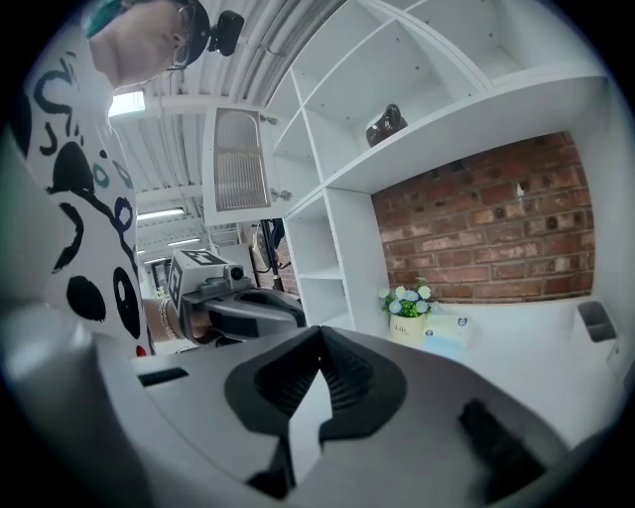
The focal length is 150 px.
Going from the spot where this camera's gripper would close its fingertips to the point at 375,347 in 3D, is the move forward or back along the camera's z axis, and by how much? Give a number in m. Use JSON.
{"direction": "back", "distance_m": 0.037}

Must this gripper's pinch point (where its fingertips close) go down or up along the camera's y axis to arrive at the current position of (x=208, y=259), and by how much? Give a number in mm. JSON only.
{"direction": "up", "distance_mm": 42}

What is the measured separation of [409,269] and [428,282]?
89 millimetres

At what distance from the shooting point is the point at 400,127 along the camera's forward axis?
22.1 centimetres

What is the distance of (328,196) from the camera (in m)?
0.400

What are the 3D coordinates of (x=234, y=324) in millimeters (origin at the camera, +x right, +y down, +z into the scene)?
(-79, 68, 119)

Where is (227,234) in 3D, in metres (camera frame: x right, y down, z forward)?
(-2.028, -0.369, 2.972)

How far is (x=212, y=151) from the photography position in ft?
1.532

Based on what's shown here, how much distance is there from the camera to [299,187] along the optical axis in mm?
675

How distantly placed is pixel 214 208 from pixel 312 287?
504 millimetres

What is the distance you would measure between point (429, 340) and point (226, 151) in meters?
1.011

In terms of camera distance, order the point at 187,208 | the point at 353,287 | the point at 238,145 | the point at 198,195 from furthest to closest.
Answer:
the point at 187,208, the point at 198,195, the point at 238,145, the point at 353,287

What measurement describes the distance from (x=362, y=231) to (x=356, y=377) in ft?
1.443

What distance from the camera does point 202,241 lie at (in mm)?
4146

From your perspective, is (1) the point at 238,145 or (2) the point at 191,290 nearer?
(2) the point at 191,290

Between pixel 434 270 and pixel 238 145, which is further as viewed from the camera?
pixel 238 145

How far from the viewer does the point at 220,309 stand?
0.119m

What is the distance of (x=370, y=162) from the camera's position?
295 millimetres

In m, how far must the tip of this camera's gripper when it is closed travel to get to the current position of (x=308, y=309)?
0.561

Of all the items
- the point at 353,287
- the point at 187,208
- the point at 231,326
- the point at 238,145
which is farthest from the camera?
the point at 187,208

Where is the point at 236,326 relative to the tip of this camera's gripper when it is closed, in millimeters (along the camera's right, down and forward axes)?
(-70, 17, 12)

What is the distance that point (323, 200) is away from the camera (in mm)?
459

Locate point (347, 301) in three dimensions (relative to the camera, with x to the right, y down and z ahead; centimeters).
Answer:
(8.0, 14.2, 40.9)

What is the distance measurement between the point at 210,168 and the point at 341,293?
0.815 meters

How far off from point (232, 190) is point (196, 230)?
476.3 cm

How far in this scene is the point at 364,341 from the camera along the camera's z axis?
0.078 metres

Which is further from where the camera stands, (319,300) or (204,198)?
(319,300)
